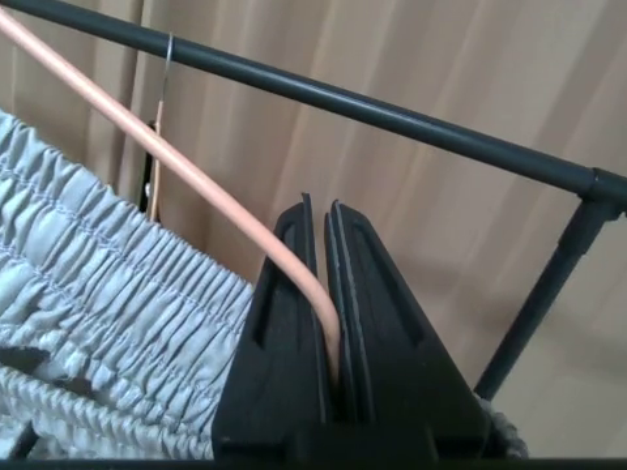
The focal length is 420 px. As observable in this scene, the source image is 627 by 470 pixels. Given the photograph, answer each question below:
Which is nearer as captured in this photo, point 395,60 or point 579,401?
point 395,60

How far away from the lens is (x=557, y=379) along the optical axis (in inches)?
29.88

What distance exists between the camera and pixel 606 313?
2.267 feet

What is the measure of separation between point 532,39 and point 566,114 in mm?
106

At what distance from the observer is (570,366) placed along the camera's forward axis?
2.443 feet

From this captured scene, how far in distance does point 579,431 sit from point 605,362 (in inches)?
6.60

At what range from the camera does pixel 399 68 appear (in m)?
0.565

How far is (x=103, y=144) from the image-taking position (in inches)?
26.87

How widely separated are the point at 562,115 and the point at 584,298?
0.303m

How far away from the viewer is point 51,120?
67.3cm

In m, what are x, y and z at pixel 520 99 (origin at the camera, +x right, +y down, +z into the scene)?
(0.268, -0.176, 0.560)

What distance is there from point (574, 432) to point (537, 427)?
0.210 feet

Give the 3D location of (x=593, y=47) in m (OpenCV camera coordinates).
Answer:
(0.338, -0.227, 0.524)

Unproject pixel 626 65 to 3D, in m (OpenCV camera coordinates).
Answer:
(0.380, -0.206, 0.529)

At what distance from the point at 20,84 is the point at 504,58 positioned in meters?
0.722

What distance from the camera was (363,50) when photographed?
1.841ft

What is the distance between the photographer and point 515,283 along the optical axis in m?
0.692

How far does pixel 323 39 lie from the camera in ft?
1.840

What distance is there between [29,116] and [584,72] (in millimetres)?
825
